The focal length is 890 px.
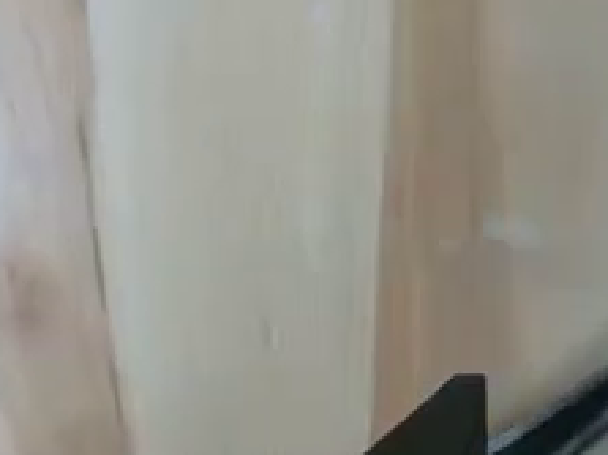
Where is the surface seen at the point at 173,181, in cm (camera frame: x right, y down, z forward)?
(-1.8, -0.7, 13.7)

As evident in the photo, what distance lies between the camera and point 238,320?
143 mm

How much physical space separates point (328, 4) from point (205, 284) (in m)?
0.050

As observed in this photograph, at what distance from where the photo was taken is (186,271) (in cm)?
14.3

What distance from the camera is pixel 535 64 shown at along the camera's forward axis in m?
0.105

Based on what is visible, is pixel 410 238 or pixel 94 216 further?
pixel 94 216

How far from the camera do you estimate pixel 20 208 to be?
0.500 ft

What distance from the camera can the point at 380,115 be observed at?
117mm

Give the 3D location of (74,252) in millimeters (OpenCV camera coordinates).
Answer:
(-35, 4, 151)

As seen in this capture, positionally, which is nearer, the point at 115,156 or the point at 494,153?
the point at 494,153

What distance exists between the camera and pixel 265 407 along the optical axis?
148mm

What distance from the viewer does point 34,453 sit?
178 millimetres

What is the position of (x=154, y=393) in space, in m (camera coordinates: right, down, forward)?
(-0.024, 0.028, 0.157)

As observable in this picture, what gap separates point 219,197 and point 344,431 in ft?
0.138

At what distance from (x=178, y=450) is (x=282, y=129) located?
6.6cm

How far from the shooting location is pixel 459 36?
0.108m

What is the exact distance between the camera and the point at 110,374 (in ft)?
0.525

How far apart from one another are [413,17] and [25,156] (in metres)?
0.068

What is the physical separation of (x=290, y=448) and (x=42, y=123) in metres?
0.063

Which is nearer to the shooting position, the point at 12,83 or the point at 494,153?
the point at 494,153
